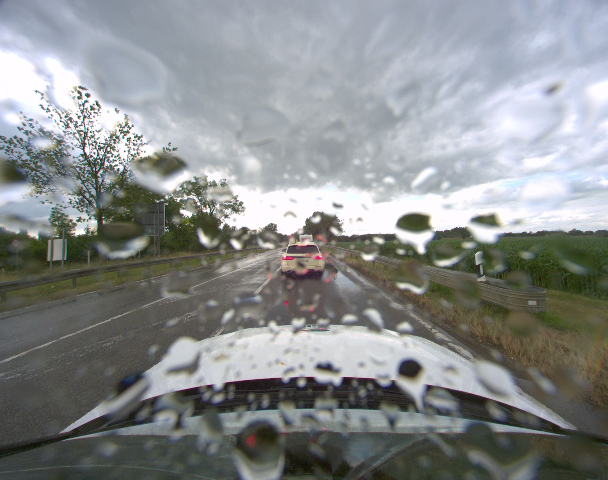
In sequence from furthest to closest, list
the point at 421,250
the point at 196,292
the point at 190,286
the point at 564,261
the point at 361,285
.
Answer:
1. the point at 421,250
2. the point at 564,261
3. the point at 190,286
4. the point at 361,285
5. the point at 196,292

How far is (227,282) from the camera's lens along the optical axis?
28.5 ft

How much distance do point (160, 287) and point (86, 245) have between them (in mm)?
29795

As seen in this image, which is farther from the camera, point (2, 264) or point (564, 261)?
point (2, 264)

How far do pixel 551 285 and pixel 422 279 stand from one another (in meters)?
7.56

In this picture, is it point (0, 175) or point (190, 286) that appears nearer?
point (190, 286)

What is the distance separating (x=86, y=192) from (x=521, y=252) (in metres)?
27.3

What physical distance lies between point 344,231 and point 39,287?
65.2m

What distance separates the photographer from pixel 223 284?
325 inches

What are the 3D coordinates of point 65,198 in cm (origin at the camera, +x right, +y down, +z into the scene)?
(-1590, -262, 1489)

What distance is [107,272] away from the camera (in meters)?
9.80

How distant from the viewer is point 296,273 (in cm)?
878

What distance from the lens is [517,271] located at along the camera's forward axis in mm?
11188

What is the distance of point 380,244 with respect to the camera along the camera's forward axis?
34.1 meters

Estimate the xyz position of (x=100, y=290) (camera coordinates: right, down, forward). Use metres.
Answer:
(-7.25, 1.81, 7.95)

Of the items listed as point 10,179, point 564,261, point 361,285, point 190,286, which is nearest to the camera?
point 361,285

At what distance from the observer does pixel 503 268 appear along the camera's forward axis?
12360 millimetres

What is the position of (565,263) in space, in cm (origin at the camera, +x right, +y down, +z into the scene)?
(1028, 98, 910)

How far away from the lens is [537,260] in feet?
33.9

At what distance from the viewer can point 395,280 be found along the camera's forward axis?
7184 millimetres

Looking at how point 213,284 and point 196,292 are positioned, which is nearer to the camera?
point 196,292

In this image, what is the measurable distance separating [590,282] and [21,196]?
31521 millimetres

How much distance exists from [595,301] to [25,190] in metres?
30.0
